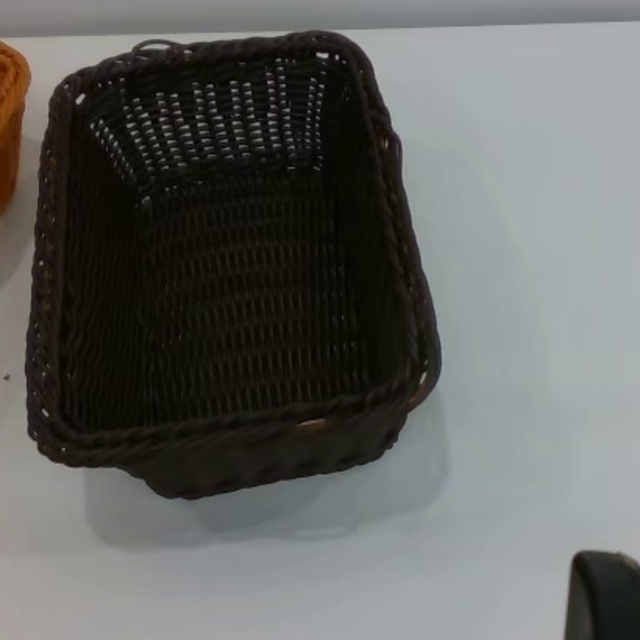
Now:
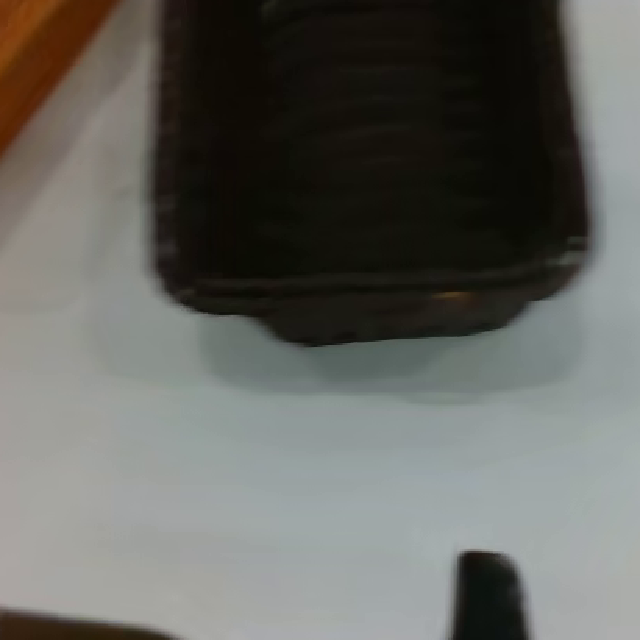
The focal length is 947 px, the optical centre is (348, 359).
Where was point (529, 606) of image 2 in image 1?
out of view
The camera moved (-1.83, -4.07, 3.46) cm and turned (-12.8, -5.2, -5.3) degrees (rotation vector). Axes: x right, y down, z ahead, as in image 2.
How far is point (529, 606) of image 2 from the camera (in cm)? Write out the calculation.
In image 1: out of view, so can't triangulate
Depth: about 45.6 cm
